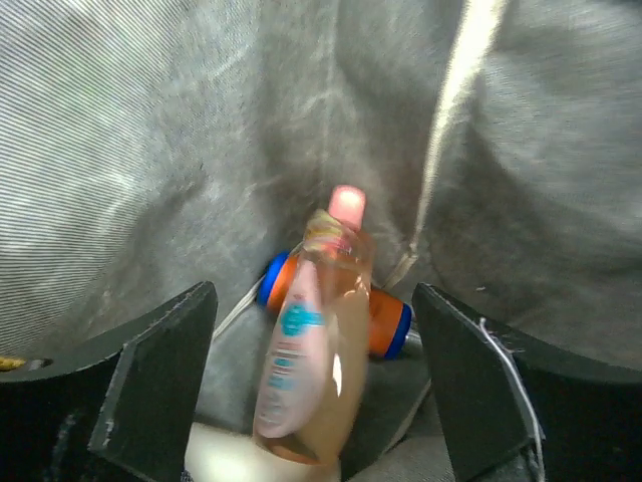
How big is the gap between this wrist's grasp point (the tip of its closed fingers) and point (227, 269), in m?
0.198

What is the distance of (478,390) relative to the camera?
9.3 cm

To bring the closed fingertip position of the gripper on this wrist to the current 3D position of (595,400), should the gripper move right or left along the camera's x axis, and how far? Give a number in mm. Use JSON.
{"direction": "right", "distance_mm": 40}

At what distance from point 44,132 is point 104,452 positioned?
14.4 cm

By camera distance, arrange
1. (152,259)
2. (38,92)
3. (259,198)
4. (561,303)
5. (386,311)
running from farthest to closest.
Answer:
(386,311) → (259,198) → (152,259) → (561,303) → (38,92)

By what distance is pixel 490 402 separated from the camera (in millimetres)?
87

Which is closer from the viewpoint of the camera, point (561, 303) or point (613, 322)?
point (613, 322)

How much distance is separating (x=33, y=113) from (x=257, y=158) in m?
0.147

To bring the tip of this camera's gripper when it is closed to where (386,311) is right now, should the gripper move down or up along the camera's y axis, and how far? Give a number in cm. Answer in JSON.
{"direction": "down", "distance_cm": 4.1}

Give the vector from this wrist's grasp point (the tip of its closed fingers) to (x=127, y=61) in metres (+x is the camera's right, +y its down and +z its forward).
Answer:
(-0.087, -0.103, 0.028)

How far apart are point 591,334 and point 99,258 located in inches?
10.80

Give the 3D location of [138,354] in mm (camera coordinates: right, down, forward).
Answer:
(-41, 25, 88)

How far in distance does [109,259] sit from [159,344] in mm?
147

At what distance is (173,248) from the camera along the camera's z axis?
27.1cm

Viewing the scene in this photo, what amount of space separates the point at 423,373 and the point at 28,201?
12.73 inches

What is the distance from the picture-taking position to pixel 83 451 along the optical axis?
68 mm

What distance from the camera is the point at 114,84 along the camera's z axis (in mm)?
178

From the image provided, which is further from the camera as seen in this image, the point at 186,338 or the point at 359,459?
the point at 359,459

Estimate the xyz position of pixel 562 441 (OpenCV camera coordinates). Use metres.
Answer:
(0.038, 0.032, 0.062)

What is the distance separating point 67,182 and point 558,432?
0.665 ft

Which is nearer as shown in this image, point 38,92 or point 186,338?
point 186,338

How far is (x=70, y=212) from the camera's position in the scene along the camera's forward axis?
7.29 inches

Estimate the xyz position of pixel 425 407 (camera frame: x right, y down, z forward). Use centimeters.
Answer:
(8.9, 13.9, 33.4)

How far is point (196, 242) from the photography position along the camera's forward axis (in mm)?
288

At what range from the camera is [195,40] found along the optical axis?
0.198 m

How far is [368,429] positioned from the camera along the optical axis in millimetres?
336

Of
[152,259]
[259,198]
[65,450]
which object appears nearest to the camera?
[65,450]
